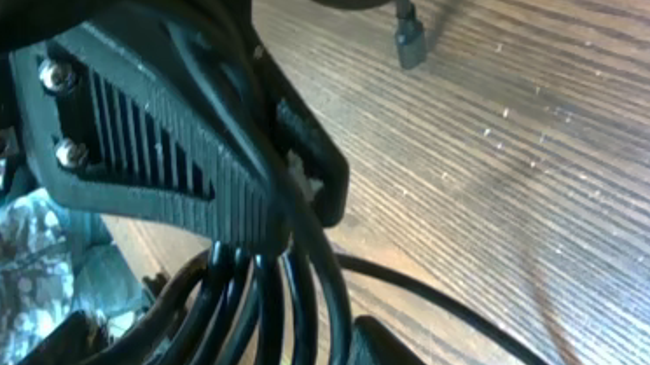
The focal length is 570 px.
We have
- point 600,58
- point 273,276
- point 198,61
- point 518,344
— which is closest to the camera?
point 198,61

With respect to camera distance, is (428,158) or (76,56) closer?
(76,56)

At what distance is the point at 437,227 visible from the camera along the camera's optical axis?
0.241 m

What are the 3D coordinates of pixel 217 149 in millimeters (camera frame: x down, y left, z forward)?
(-6, 18, 94)

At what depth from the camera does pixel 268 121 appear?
3.86 inches

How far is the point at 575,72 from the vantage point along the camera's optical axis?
18.5 cm

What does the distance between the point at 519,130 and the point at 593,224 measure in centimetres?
3.7

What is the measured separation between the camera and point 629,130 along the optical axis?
17.7cm

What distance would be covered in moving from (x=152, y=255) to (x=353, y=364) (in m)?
0.476

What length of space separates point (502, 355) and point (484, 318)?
1.4 centimetres

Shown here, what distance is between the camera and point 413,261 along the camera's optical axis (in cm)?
25.6

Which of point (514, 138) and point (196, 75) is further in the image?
point (514, 138)

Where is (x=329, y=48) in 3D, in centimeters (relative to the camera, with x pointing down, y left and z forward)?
(-6.5, -0.1, 27.4)

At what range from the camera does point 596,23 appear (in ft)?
0.581

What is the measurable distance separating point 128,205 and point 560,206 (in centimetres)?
14.1

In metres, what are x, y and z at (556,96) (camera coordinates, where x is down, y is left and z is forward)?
(-0.028, -0.072, 0.191)

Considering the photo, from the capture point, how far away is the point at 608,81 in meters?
0.178

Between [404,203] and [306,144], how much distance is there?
6.31 inches

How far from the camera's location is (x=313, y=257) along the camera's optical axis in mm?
101

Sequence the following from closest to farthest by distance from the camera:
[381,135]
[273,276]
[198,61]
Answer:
[198,61] → [273,276] → [381,135]

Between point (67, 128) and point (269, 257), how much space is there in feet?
0.176

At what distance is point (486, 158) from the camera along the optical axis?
21.7cm

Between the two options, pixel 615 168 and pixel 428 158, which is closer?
pixel 615 168
